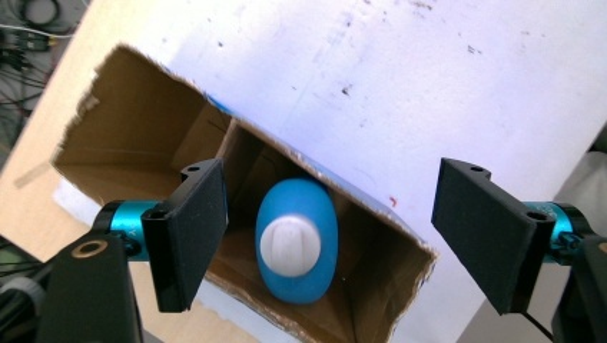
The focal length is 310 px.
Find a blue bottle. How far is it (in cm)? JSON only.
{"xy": [298, 247], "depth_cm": 16.2}
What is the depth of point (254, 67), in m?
0.360
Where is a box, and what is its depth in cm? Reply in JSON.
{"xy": [135, 135], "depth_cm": 27.8}
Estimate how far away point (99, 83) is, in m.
0.208
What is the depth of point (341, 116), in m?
0.353
